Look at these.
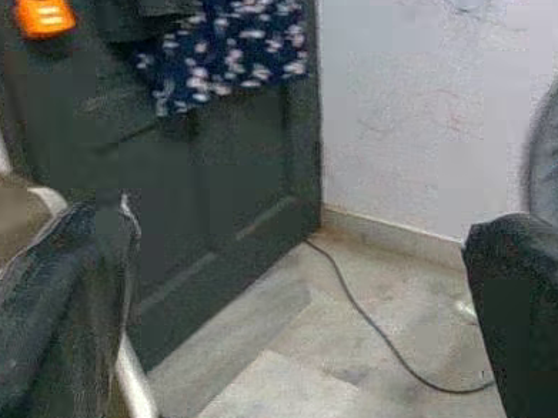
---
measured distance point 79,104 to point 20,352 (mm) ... 900
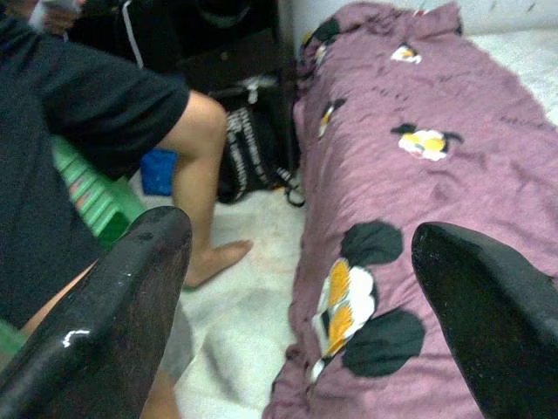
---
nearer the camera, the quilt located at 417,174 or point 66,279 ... point 66,279
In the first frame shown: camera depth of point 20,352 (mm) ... 60
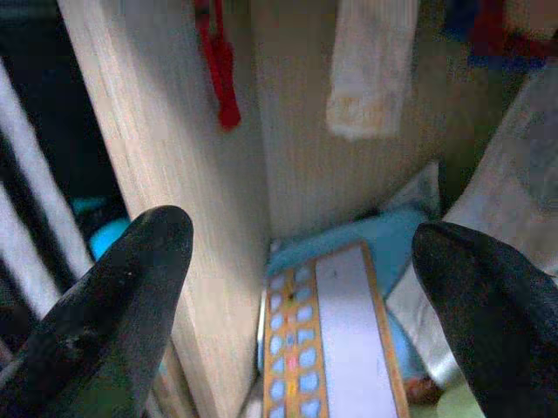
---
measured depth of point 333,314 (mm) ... 514
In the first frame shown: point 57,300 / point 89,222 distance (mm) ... 19
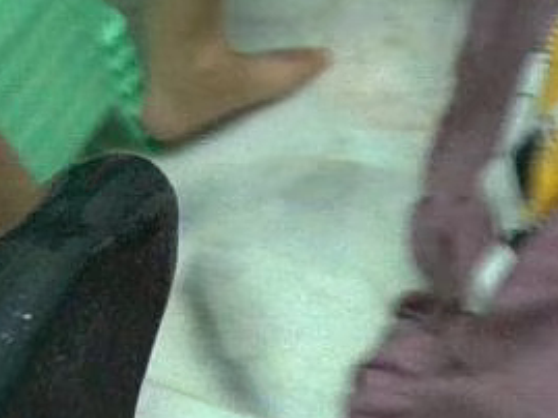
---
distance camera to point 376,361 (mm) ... 655
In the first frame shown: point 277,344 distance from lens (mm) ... 1190
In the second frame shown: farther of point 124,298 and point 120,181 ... point 120,181
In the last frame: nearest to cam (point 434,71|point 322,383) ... point 322,383
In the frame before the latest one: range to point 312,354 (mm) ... 488
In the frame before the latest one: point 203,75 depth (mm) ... 347
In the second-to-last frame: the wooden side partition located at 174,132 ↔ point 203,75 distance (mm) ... 82
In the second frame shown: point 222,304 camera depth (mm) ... 954
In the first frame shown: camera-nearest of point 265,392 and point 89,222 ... point 89,222
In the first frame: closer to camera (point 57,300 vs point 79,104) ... point 57,300
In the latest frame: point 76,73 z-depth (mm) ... 813
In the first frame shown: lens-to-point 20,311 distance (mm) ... 64
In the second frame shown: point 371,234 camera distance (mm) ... 522
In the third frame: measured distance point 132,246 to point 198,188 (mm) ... 277
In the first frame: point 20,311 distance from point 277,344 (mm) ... 1157
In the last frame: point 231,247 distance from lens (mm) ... 848
